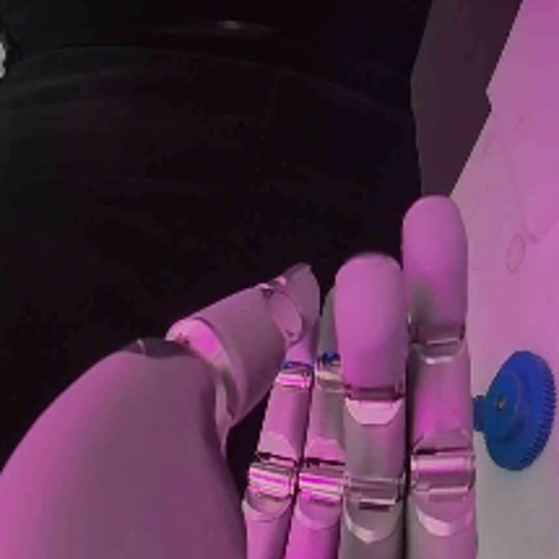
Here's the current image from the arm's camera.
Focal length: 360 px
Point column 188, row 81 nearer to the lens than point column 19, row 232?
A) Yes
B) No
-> B
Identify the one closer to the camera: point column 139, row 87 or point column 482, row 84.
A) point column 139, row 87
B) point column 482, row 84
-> B
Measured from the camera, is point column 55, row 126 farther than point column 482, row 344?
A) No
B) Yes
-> B
